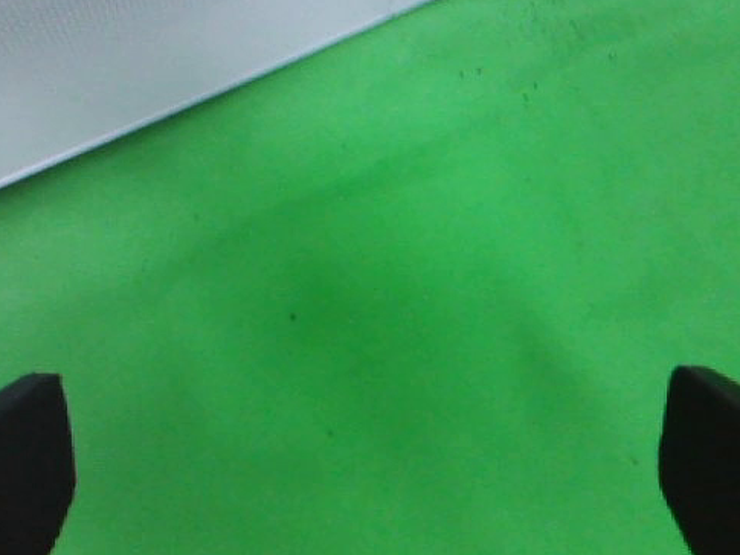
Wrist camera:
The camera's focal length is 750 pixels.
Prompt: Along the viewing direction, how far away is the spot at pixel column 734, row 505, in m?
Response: ~0.104 metres

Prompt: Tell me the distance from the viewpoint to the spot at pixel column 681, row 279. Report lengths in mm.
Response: ~283 millimetres

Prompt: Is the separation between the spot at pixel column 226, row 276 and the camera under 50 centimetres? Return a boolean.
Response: true

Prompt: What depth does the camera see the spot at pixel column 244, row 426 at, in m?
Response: ~0.247 metres

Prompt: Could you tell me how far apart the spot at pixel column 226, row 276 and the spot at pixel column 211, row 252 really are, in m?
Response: ~0.010 metres

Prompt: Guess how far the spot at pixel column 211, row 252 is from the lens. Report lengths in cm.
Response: ~26.1 centimetres

